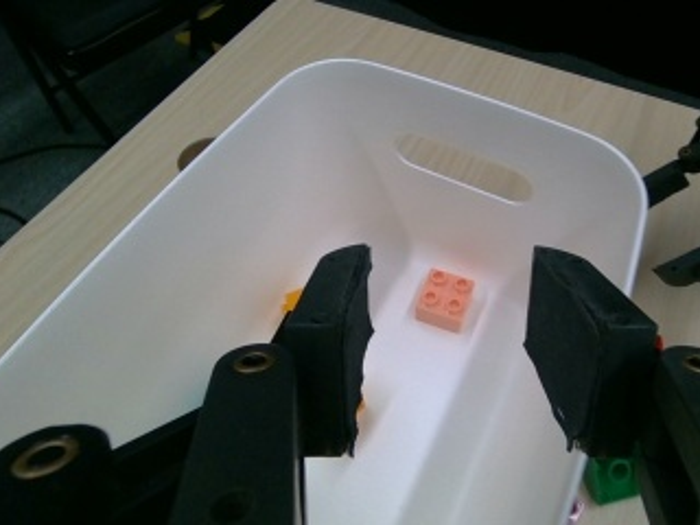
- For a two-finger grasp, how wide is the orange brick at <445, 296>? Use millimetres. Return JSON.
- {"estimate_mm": 32}
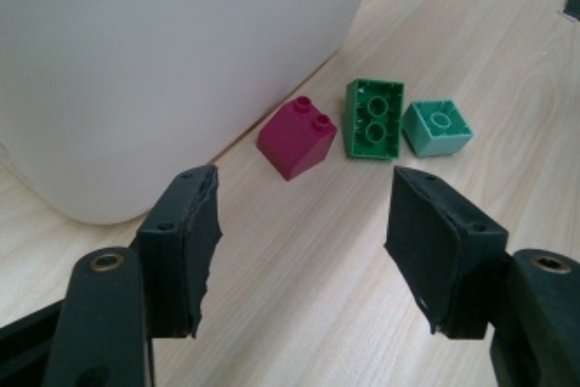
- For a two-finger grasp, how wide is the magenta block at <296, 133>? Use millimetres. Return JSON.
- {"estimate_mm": 41}
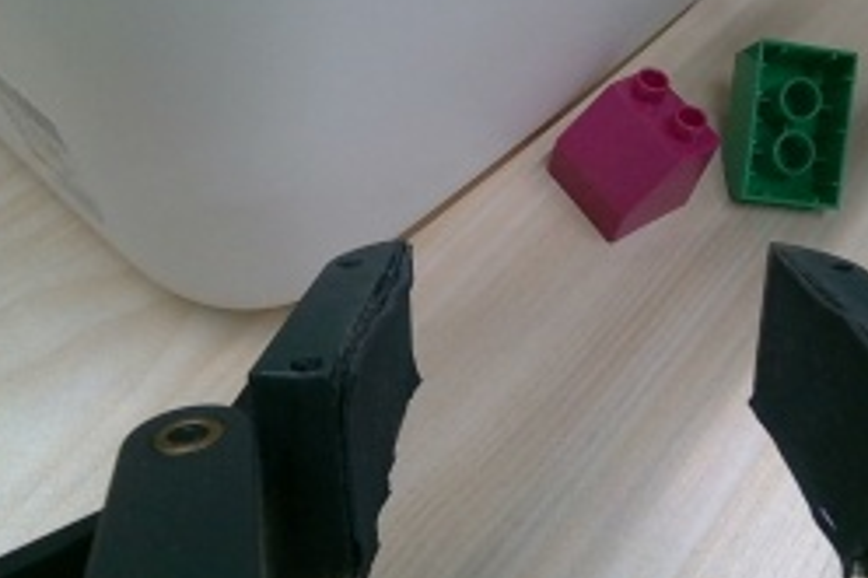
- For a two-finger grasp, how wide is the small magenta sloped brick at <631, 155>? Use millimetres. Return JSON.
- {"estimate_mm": 41}
